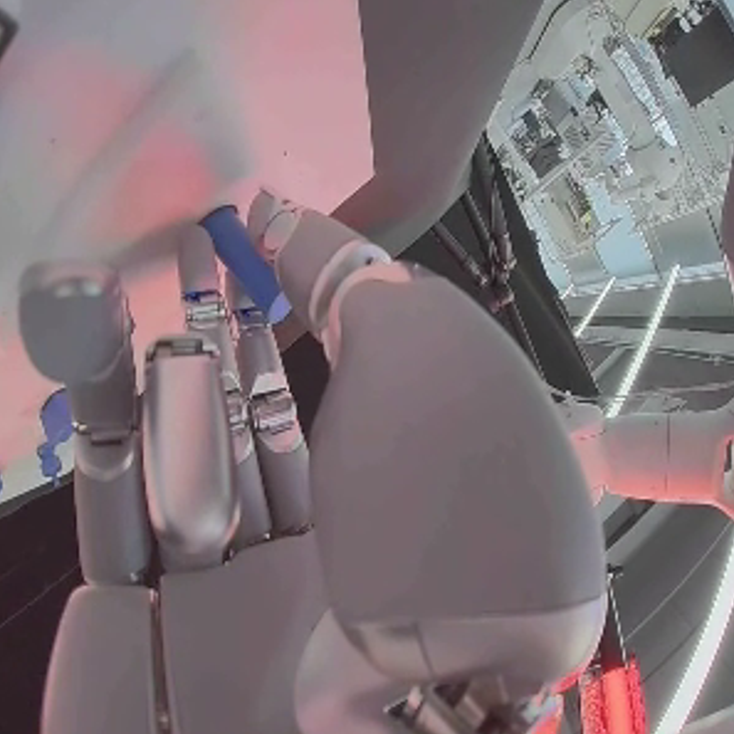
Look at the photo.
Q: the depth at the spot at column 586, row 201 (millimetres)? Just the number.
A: 2784
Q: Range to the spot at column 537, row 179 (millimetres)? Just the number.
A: 2925
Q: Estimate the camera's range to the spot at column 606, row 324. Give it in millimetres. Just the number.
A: 4035
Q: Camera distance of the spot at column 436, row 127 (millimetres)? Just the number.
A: 225
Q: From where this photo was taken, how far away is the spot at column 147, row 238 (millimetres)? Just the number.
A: 103
